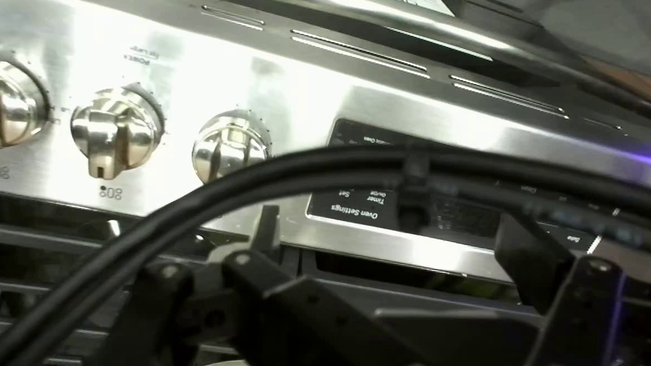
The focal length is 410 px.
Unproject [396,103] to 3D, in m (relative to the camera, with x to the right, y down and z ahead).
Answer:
(0.048, -0.053, 0.273)

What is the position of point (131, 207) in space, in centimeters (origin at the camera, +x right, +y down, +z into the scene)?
(-13.7, 1.7, 28.5)

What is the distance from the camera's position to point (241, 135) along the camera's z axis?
254 mm

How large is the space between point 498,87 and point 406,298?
0.186 meters

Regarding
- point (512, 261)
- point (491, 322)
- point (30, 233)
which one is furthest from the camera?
point (30, 233)

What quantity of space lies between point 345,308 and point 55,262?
0.312 m

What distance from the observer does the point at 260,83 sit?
0.257m

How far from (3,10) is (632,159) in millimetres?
432

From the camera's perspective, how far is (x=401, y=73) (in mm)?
288

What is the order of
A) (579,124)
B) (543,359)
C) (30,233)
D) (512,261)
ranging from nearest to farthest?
(543,359), (512,261), (30,233), (579,124)

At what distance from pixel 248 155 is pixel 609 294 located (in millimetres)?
198

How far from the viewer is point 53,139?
259 millimetres

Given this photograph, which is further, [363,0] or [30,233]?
[363,0]

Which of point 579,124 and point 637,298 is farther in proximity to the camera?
point 579,124

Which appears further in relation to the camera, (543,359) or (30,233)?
(30,233)

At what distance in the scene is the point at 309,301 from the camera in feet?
0.302

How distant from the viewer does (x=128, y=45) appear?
0.238m

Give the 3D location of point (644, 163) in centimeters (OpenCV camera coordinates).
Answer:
(24.7, -1.5, 32.1)

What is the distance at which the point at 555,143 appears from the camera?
30.2 cm

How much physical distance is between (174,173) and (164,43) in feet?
0.282

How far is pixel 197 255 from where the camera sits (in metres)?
0.303

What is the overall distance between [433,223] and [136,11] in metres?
0.252

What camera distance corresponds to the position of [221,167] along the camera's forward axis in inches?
9.88
